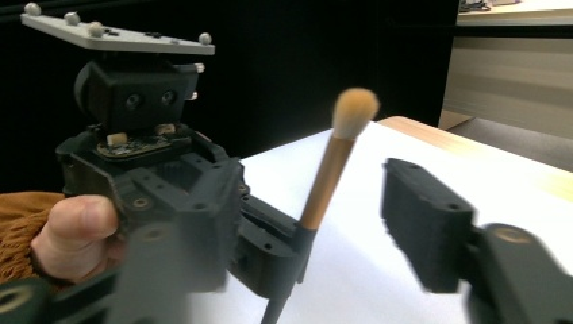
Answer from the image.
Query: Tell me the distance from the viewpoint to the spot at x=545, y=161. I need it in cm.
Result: Around 145.5 centimetres.
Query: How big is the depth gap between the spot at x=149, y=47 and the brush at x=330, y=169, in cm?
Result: About 4.7 centimetres.
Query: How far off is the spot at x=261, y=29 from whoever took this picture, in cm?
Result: It's about 112.3 centimetres away.
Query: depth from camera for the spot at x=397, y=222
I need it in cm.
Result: 8.7 centimetres, roughly.
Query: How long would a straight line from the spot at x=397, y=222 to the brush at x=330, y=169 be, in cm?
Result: It's about 2.5 centimetres.
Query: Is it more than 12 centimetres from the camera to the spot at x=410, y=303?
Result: yep
